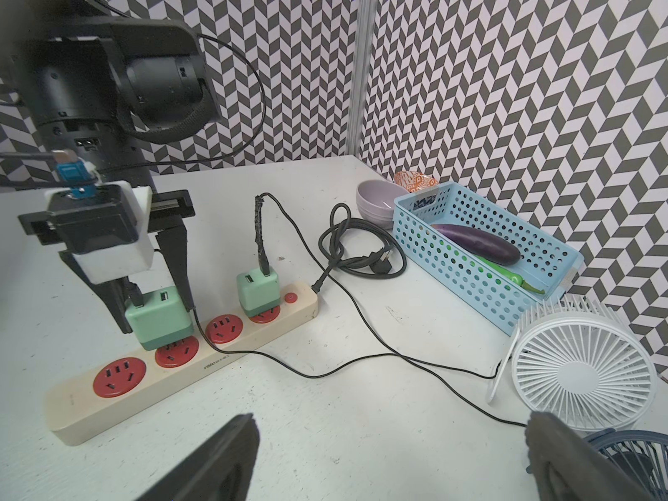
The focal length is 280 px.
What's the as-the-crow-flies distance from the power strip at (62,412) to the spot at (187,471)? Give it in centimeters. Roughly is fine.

27 centimetres

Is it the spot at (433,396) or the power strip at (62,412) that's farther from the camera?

The spot at (433,396)

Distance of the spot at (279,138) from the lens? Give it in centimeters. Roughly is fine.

77 centimetres

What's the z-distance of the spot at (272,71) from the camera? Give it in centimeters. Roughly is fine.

68 centimetres

